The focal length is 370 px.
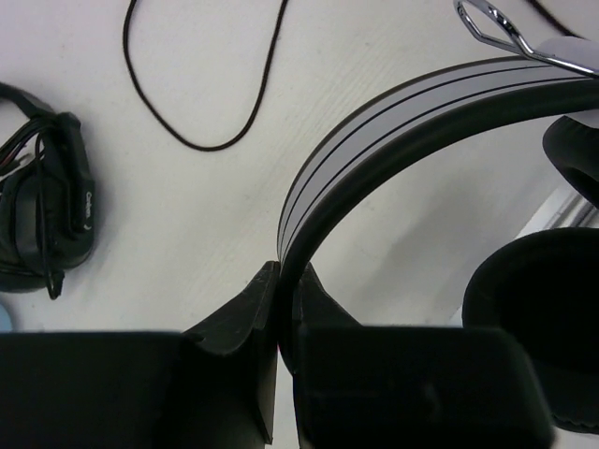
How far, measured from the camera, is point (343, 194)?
0.096 meters

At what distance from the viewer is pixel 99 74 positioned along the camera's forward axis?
0.344 m

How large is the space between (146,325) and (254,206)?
0.156 meters

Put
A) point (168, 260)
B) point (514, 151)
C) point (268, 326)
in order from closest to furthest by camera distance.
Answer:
point (268, 326) < point (514, 151) < point (168, 260)

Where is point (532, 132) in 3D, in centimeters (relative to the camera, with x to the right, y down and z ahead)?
(19.2, -8.1, 30.1)

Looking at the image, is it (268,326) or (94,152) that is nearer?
(268,326)

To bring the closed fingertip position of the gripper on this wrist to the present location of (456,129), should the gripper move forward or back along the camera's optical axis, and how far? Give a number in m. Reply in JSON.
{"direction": "back", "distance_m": 0.063}

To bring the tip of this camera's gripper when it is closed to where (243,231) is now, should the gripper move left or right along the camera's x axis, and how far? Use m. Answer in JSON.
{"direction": "left", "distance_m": 0.047}

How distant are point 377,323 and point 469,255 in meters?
0.098

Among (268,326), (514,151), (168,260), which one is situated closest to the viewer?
(268,326)

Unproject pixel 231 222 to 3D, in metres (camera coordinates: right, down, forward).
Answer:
(-0.064, -0.006, 0.335)

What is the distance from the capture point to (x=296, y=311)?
0.307ft

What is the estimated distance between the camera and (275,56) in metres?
0.324

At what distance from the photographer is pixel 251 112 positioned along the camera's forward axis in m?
0.328

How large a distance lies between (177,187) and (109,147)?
0.079m

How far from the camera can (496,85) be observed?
0.090 m

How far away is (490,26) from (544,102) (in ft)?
0.904

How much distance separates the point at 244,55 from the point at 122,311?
0.266 meters

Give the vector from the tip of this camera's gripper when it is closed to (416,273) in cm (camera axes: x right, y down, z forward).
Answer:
(10.6, 2.2, 16.8)

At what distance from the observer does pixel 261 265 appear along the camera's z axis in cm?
33.3

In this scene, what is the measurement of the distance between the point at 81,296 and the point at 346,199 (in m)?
0.353

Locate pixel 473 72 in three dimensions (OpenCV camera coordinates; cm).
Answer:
(4.7, -4.3, 10.0)

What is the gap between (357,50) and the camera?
0.315 meters

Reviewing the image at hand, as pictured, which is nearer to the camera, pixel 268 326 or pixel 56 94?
pixel 268 326

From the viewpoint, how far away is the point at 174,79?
335 millimetres

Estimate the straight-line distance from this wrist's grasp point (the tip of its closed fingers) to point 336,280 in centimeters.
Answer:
18.3

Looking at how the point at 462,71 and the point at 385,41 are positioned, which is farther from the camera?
the point at 385,41
